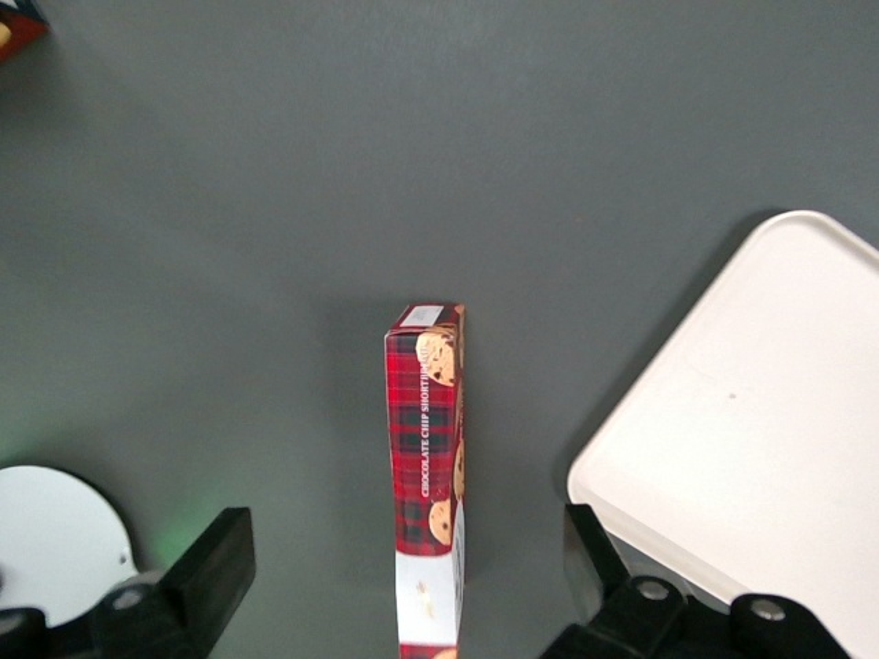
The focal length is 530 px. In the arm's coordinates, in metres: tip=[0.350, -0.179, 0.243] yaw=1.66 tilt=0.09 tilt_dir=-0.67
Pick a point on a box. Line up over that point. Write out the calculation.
Box: at (426, 455)
Going straight down, the gripper lands at: (434, 377)
Error right in the picture ≈ -0.005 m
Error up in the picture ≈ -0.048 m
Picture right, in the arm's axes = (cos(yaw), sin(yaw)) = (cos(1.66), sin(1.66)) = (-0.089, 0.996)
Picture up, in the arm's axes = (-sin(yaw), cos(yaw)) = (-0.996, -0.089)
Move = error right × picture right + error up × picture up = -0.005 × (-0.089, 0.996) + (-0.048) × (-0.996, -0.089) = (0.048, -0.001) m
Target = tip + move = (0.350, -0.179) + (0.048, -0.001) = (0.398, -0.180) m
Distance to move = √(0.048² + (-0.001)²) = 0.048 m
Lined up before the move (within 0.02 m)? 0.048 ≥ 0.02, so no
